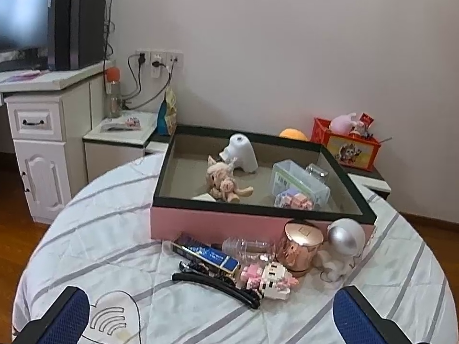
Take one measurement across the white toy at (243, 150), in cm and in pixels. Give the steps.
Actual size ≈ 4.9 cm
Endpoints: (236, 167), (248, 140)
Size in the image = sqrt((248 - 236)^2 + (167 - 140)^2) = 30 px
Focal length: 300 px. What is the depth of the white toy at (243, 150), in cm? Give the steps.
Distance = focal length * actual size / size in the image = 300 * 4.9 / 30 = 49.0 cm
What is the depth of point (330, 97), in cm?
138.3
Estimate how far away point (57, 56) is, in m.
1.051
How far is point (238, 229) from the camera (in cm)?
33.4
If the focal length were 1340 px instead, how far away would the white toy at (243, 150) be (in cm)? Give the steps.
Distance = focal length * actual size / size in the image = 1340 * 4.9 / 30 = 218.9 cm
